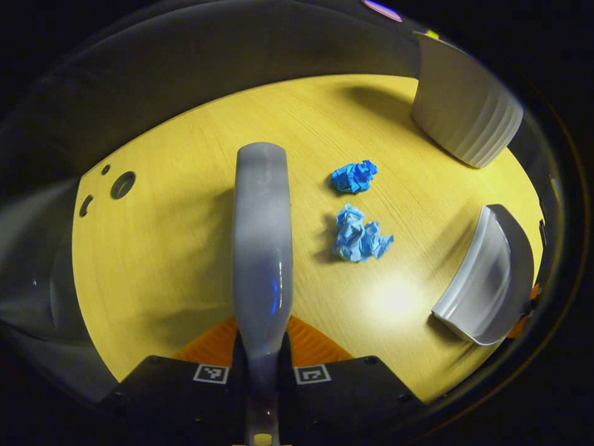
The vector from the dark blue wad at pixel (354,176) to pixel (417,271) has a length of 4.9 in.
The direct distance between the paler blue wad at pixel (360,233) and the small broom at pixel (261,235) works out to 3.3 in.
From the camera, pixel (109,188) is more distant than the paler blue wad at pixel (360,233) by 2.2 in.
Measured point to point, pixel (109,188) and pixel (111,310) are 8.7 in apart.
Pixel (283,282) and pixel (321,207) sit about 4.3 in from each other.
